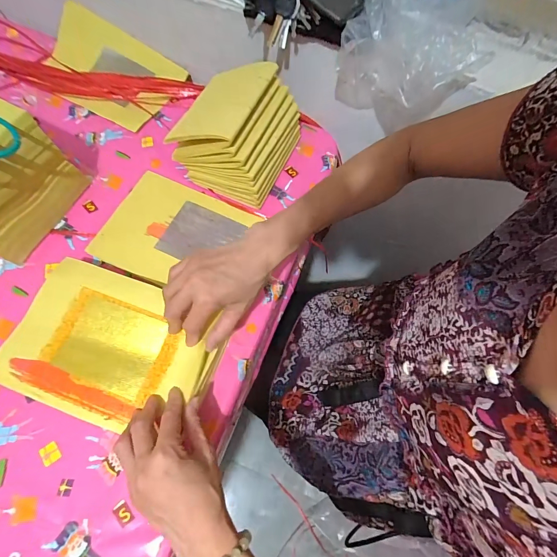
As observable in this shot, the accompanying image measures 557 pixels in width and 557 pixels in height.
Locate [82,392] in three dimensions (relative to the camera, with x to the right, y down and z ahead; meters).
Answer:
(-0.214, 0.125, 0.355)

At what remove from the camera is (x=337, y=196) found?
34.3 cm

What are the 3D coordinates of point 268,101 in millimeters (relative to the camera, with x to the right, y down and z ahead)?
(-14, -240, 440)

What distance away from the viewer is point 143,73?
24.30 inches

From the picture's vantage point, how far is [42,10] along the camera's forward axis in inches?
24.95

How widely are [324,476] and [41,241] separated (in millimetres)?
538

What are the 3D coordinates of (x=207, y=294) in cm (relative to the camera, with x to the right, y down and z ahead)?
(-7.0, 1.6, 32.1)

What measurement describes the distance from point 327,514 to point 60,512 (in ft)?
1.67

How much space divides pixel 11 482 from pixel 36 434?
49mm

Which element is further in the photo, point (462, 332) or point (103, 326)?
point (103, 326)

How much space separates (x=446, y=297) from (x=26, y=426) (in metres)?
0.47

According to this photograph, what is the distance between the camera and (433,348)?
291 mm

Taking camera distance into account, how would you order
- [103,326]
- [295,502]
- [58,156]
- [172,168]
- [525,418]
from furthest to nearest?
[295,502] > [172,168] > [58,156] > [103,326] > [525,418]

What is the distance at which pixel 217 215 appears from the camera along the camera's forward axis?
0.48 m

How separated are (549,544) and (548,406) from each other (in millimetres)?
71

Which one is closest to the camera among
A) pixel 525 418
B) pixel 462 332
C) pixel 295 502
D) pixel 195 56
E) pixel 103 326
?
pixel 525 418

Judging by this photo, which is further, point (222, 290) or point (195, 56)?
point (195, 56)

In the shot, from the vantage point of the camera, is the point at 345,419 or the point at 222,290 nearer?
the point at 222,290

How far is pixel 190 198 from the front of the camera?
494 millimetres

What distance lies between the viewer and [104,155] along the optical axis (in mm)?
526

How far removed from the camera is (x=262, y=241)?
1.128 feet

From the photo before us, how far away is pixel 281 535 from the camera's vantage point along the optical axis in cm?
96.7

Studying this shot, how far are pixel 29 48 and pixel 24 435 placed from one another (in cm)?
69.8
